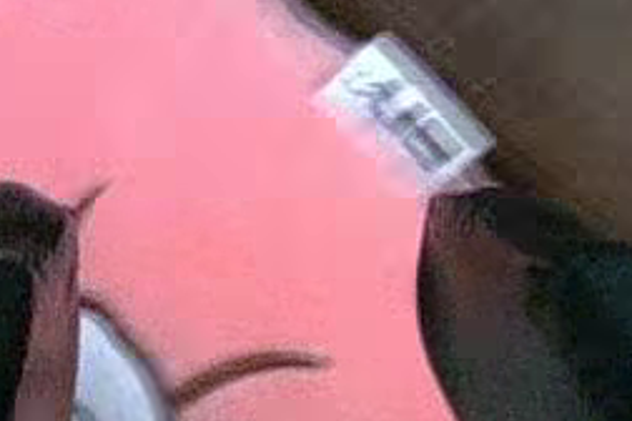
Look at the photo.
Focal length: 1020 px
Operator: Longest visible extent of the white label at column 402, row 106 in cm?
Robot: 3.1 cm or so.
